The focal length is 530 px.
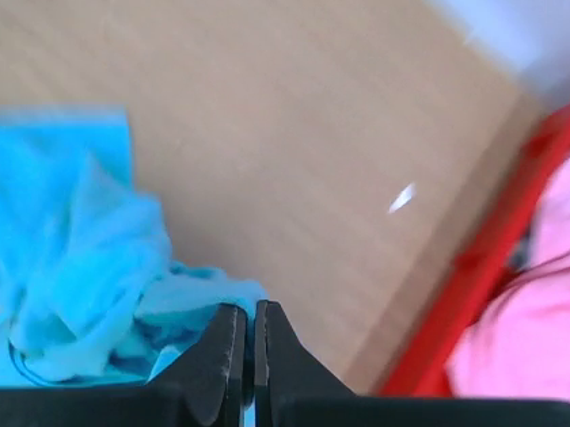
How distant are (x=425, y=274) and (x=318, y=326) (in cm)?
11.6

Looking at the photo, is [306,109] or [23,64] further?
[306,109]

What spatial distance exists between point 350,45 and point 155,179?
22.4 centimetres

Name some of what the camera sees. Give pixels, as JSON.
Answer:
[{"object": "turquoise cloth", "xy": [57, 247]}]

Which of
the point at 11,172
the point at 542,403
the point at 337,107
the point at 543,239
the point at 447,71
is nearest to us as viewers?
the point at 542,403

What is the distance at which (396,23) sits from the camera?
527 mm

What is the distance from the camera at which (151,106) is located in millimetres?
437

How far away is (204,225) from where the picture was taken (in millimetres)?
435

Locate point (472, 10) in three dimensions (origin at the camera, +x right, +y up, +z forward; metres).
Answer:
(0.189, 0.204, 0.553)

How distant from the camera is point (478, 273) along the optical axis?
42.5 cm

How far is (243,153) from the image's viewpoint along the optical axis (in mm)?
456

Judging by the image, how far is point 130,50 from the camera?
43.9 cm

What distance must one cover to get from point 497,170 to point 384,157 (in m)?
0.124

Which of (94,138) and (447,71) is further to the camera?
(447,71)

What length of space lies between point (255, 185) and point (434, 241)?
0.586 ft

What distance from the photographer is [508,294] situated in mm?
465

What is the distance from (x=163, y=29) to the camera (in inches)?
17.78

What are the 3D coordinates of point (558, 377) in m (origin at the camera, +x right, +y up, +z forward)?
(0.239, -0.144, 0.465)
